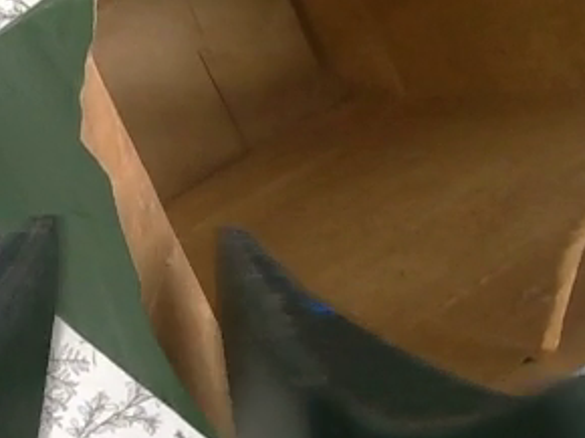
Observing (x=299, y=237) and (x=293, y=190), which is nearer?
(x=299, y=237)

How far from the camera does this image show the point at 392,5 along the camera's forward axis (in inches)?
15.07

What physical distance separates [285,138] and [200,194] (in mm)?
61

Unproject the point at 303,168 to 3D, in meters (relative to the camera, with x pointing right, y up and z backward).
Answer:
(0.004, 0.024, -0.376)

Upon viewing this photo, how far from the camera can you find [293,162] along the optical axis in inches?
15.27

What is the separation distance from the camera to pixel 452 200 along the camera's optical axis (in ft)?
0.91

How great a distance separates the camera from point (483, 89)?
359 millimetres

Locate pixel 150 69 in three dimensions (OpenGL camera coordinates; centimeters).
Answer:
(-7.3, 7.7, -39.9)

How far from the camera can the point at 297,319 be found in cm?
9.8

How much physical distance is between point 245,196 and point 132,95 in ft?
0.27

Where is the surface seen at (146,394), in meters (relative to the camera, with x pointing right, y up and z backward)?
(-0.078, -0.093, -0.421)

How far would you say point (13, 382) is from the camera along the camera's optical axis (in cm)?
10.0

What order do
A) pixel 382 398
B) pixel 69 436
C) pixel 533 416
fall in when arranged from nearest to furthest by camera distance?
pixel 533 416, pixel 382 398, pixel 69 436

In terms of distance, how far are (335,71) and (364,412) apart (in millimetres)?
388

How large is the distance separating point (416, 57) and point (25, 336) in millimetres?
309

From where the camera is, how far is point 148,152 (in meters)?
0.40

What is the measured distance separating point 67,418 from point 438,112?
0.23 meters

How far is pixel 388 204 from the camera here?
295mm

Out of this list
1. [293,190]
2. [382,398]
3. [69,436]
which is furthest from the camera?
[69,436]

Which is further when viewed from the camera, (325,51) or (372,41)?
(325,51)

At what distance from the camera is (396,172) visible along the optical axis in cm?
32.4

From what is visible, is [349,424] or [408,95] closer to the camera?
[349,424]

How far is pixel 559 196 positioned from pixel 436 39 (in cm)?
14.5
